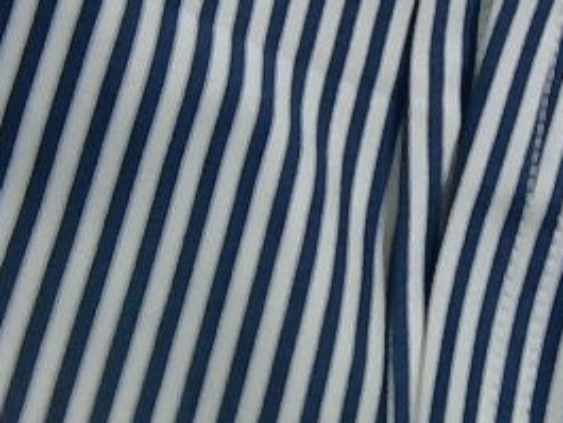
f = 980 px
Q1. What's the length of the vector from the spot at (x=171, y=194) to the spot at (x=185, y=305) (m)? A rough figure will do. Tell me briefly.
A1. Roughly 0.02 m.

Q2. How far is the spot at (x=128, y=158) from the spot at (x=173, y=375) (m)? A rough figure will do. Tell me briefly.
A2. The distance is about 0.04 m.

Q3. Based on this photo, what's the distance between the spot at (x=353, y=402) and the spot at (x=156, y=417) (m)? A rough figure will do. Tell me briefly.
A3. Just about 0.03 m.

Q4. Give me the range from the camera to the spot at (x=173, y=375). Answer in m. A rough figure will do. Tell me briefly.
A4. It's 0.16 m away.

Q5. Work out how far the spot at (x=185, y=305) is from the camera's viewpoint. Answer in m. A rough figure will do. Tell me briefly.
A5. The camera is 0.16 m from the spot at (x=185, y=305).

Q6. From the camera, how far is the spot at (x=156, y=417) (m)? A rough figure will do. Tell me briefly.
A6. 0.16 m or so.

